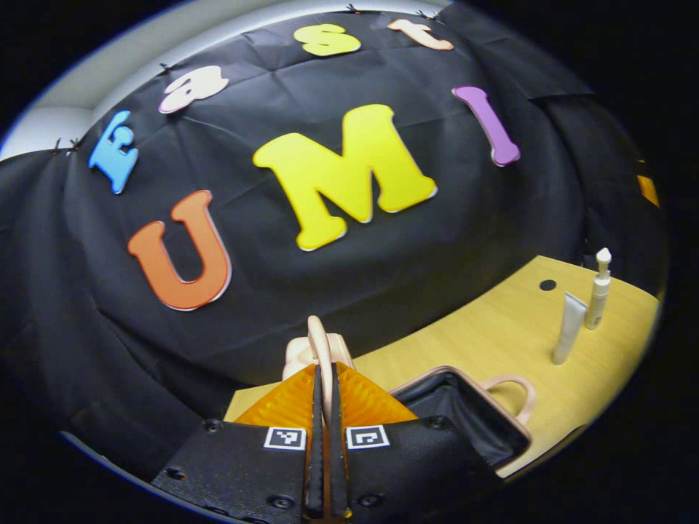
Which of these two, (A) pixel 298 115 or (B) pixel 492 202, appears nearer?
(A) pixel 298 115

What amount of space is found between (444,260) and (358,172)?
0.349 m

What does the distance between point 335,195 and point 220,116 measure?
16.33 inches

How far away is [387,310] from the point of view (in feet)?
1.977

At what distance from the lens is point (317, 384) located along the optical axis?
95 mm

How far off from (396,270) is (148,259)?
68.5 centimetres

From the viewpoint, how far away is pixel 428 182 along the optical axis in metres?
0.542

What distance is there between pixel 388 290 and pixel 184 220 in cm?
57.0

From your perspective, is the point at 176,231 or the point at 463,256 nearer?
the point at 176,231

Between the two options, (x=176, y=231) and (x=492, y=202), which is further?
(x=492, y=202)

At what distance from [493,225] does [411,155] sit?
34.4cm

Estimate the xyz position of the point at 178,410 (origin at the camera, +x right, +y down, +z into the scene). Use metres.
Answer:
(-0.540, 0.555, 0.435)

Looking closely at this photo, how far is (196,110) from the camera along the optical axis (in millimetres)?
400

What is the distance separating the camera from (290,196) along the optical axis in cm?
50.1

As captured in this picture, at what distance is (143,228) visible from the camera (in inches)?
17.45

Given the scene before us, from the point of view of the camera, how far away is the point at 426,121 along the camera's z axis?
0.509m

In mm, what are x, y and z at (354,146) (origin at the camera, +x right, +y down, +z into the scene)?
(19, -319, 500)

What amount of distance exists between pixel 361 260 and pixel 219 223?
14.36 inches

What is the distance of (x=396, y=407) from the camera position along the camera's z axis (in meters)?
0.075

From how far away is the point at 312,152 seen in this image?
49.0cm

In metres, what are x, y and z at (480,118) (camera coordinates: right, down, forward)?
(0.422, -0.501, 0.498)
